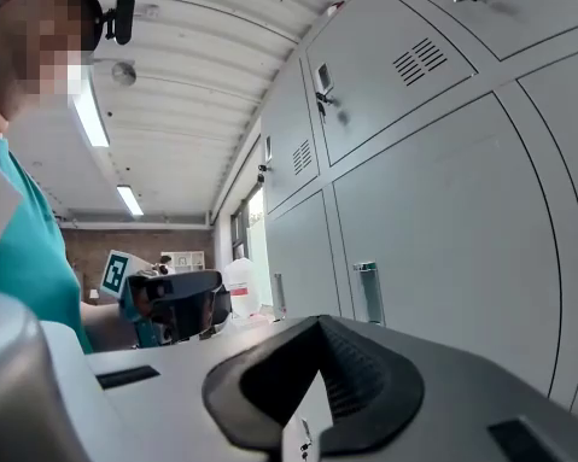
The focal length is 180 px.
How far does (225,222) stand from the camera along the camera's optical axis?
13.102ft

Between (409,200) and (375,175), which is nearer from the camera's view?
(409,200)

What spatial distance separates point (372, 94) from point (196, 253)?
16.124ft

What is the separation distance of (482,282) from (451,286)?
32 mm

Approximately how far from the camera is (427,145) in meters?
0.173

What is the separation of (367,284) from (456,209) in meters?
0.156

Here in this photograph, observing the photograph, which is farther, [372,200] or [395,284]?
[372,200]

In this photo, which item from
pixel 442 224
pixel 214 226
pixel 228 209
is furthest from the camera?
pixel 214 226

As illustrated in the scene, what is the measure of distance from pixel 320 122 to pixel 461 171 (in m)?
0.298

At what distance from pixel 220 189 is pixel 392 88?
167.59 inches

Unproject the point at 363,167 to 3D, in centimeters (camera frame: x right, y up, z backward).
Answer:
(11.4, 10.0, -25.7)

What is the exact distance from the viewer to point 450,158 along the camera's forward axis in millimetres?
150

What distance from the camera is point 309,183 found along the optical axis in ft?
1.232

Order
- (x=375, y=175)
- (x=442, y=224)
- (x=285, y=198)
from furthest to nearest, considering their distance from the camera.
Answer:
(x=285, y=198), (x=375, y=175), (x=442, y=224)

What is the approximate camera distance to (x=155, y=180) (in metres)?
3.603

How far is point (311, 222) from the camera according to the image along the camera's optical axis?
1.187 ft

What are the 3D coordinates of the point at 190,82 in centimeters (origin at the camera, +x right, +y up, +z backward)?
(-123.4, 171.5, -170.4)

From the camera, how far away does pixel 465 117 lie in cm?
12.8

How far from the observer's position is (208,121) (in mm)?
2376

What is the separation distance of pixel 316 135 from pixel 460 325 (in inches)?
15.99

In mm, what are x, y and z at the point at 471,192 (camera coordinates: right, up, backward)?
(189, 41, -132)

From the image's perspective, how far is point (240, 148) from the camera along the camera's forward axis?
2629mm

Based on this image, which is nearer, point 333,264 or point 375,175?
point 375,175
